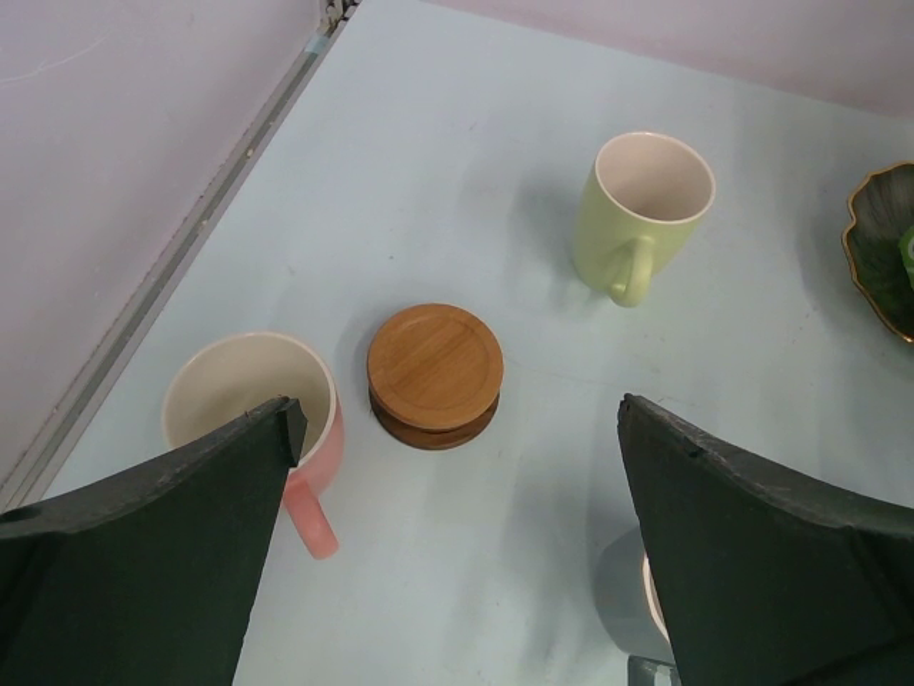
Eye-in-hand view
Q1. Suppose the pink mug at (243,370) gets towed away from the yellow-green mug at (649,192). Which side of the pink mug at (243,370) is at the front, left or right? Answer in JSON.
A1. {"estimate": "left"}

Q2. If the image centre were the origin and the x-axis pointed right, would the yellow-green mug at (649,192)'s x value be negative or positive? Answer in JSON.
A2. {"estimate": "positive"}

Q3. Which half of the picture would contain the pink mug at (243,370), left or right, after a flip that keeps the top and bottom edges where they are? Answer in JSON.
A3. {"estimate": "right"}

